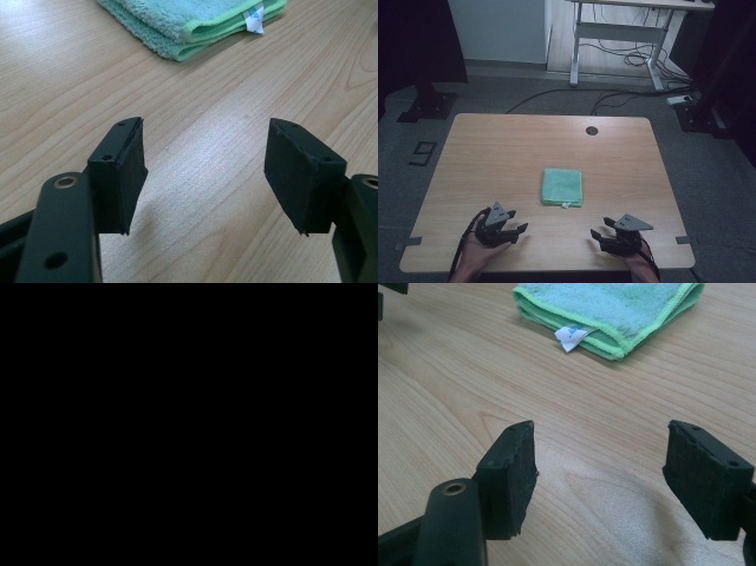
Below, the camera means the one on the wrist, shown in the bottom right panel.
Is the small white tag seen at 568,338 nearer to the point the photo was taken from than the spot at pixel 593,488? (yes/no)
No
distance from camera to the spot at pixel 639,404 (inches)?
6.1 in
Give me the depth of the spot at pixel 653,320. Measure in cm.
18.6 cm
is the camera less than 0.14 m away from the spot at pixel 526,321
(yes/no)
No
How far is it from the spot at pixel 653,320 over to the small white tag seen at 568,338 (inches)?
2.5 in
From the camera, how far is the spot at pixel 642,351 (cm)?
18.8 cm
